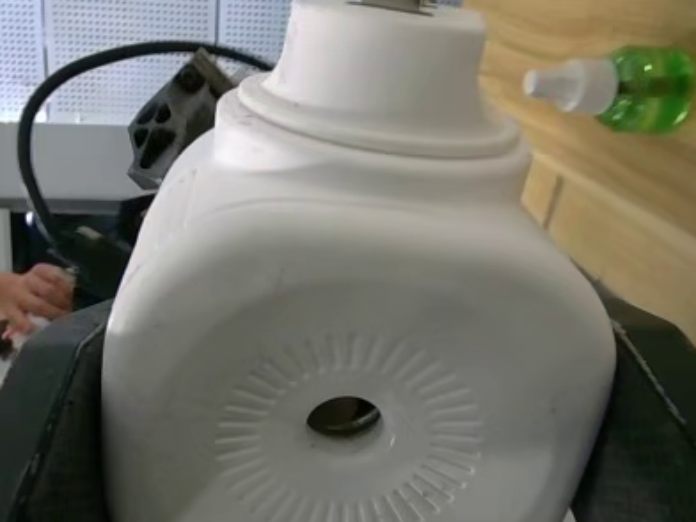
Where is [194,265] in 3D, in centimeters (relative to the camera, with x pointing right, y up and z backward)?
(-1.5, 0.0, -6.7)

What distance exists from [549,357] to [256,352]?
0.03 metres

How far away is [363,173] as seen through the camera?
0.07 metres

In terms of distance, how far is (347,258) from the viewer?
6.8cm

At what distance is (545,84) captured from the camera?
363 mm

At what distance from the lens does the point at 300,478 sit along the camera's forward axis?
0.08 m

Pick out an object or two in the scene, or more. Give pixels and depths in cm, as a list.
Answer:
- white cap (574, 86): 36.0 cm

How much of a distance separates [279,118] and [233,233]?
0.01 metres

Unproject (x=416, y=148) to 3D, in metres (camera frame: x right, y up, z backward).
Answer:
(0.007, 0.011, -0.071)

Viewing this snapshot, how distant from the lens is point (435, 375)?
7.7 centimetres

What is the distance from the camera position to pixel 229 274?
6.7 cm

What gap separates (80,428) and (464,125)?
52 millimetres

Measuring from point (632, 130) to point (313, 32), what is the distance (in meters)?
0.35

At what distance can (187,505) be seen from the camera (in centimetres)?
8.0

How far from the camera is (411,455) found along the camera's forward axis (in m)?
0.08
